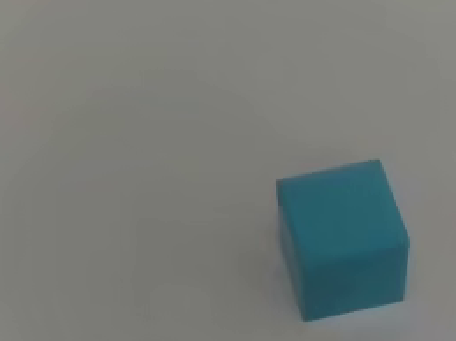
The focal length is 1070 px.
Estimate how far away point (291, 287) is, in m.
0.42
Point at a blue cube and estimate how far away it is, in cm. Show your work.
Pixel: (345, 241)
Opposite edges: (329, 169), (359, 308)
Apparent size = sqrt((359 - 329)**2 + (308 - 169)**2) = 142 px
Actual size ~ 5.4 cm
Depth = focal length * actual size / apparent size = 1070 * 5.4 / 142 = 40.7 cm
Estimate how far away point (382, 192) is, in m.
0.39
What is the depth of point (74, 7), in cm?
53.0
